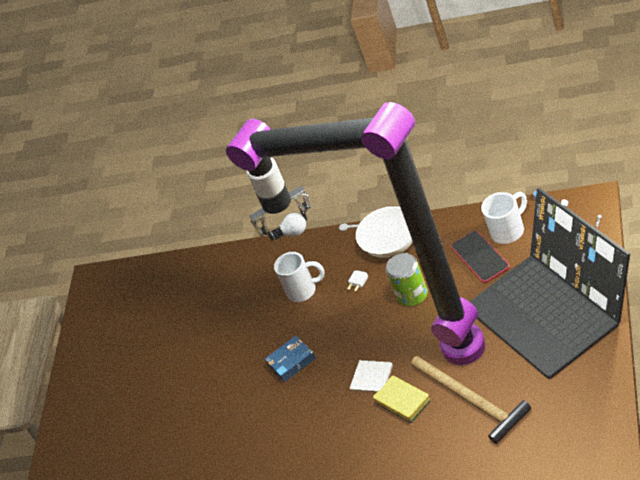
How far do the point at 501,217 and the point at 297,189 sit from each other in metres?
0.50

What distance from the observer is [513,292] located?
3688 mm

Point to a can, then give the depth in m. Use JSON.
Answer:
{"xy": [406, 279], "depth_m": 3.695}

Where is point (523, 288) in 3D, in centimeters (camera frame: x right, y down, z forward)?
(46.1, 11.0, 368.8)

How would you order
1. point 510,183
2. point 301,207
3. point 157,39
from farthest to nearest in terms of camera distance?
point 157,39, point 510,183, point 301,207

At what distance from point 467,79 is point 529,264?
5.222ft

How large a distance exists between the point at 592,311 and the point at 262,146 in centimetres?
82.9

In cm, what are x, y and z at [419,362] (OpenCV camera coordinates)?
(22.1, 27.2, 361.3)

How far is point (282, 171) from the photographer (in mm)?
5175

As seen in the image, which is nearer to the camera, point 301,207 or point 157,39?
point 301,207

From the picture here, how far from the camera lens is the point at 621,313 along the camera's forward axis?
3534mm

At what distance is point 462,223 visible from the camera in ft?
12.79

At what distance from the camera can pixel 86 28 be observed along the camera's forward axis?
601.3 centimetres

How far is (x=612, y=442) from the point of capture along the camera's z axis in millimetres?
3356

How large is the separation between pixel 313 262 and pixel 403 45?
1.76 m

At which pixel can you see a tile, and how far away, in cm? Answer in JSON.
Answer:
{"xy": [371, 376], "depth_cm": 364.8}

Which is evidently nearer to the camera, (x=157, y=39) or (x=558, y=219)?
(x=558, y=219)

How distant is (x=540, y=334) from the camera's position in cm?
358.6

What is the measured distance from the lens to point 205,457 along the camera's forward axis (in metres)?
3.64
